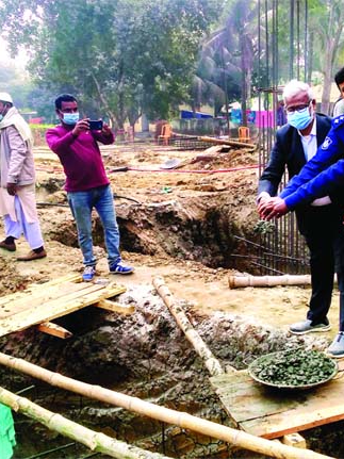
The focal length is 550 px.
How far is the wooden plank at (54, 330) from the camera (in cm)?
459.0
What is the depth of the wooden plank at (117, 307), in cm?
472.7
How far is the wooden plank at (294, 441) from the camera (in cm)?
264.8
